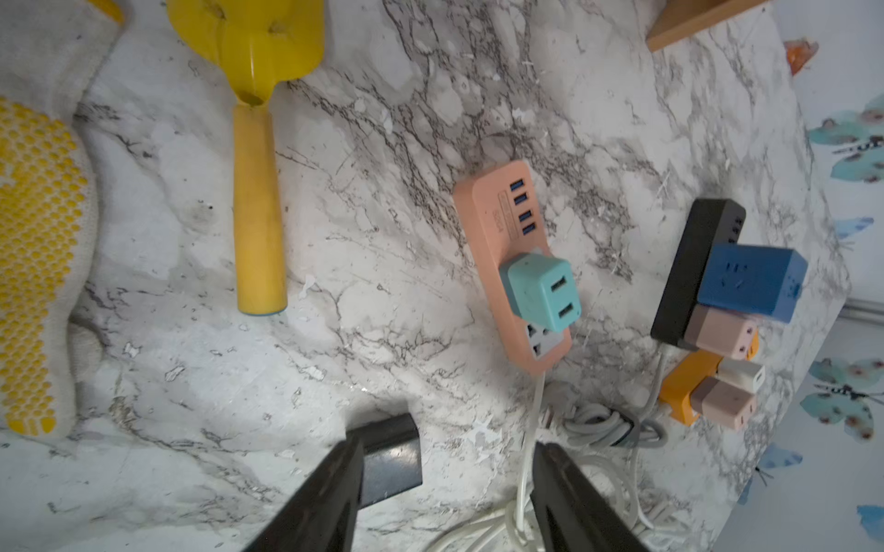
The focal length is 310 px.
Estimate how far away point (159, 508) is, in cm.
19.4
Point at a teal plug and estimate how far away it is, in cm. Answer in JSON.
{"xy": [538, 278], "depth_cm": 18.8}
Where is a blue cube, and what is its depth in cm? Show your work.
Position in the image: (753, 277)
Opposite edges: (746, 313), (760, 246)
Apparent size = sqrt((760 - 746)**2 + (313 - 246)**2) = 68 px
Actual size ~ 6.0 cm
Depth = focal length * actual size / apparent size = 310 * 6.0 / 68 = 27.4 cm
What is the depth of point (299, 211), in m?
0.195
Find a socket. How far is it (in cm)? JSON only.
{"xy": [716, 217], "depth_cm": 32.9}
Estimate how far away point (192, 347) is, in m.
0.186
